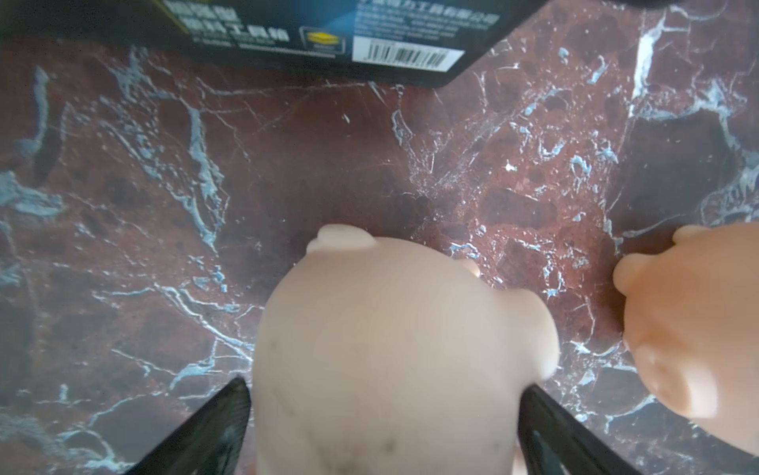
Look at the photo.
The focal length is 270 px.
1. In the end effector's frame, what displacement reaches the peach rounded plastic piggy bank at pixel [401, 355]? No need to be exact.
right 6mm; up 30mm; back 13mm
